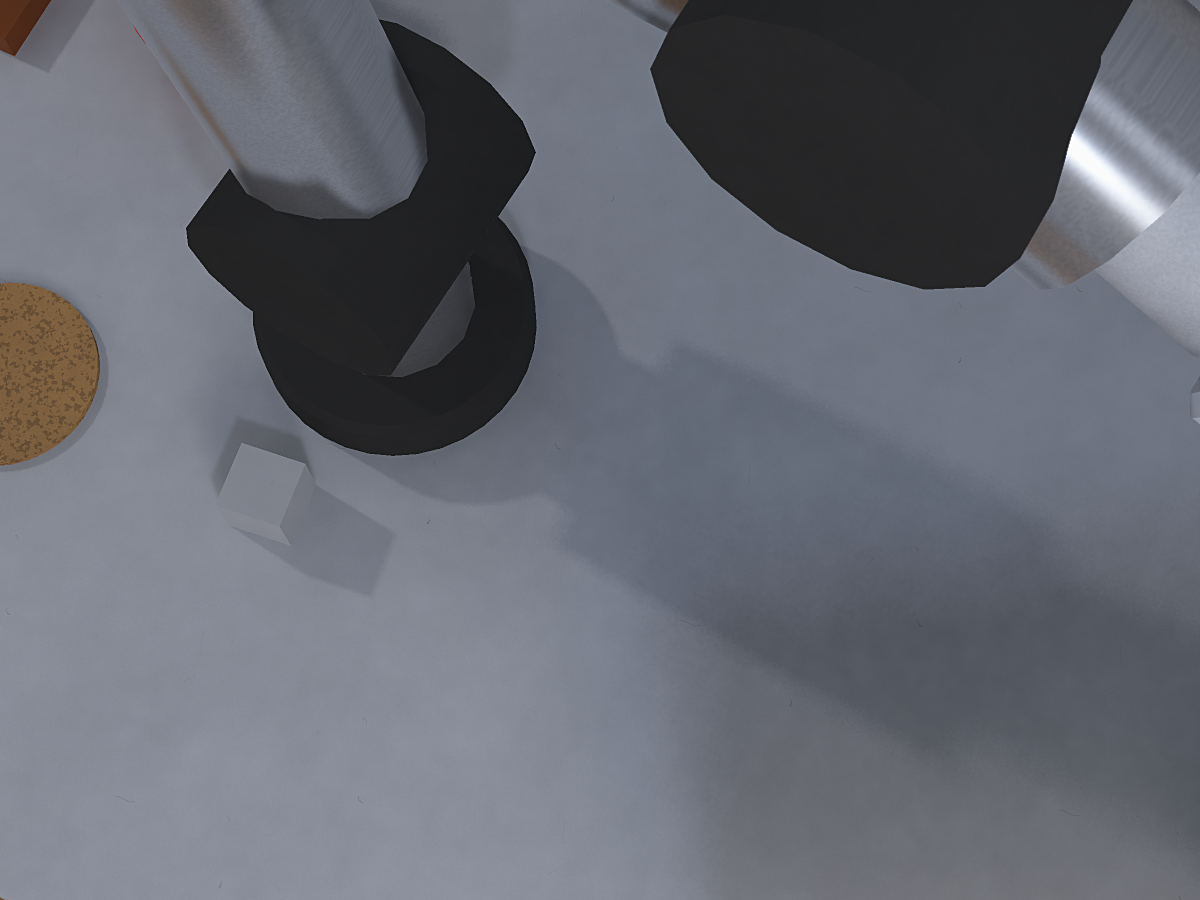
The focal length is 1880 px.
Judging from the image, how far is pixel x=473, y=246 from pixel x=714, y=201 (centimetres)? Digits only.
19.4
Let me know the depth of the cube at x=266, y=494. In centimetres, please. Digits only.
85.5
What is the distance between the camera and pixel x=666, y=434 (centimetres)? Digits only.
89.6
How far away does pixel x=714, y=201 sit from the point where this was shot (centimetres)? Digits only.
93.6
Pixel x=499, y=285 is how far from the camera (centimetres)? Digits only.
88.4
Distance from camera: which is greater, pixel x=628, y=30 or pixel x=473, y=246?
pixel x=628, y=30
how much further is pixel x=51, y=442 than pixel x=1175, y=287 from the cam
In centimetres, please. Digits only.
42.5
Find the real distance, not the image one, between the cube at x=266, y=494 and pixel x=499, y=285. In centimetres, please. Digits only.
14.5
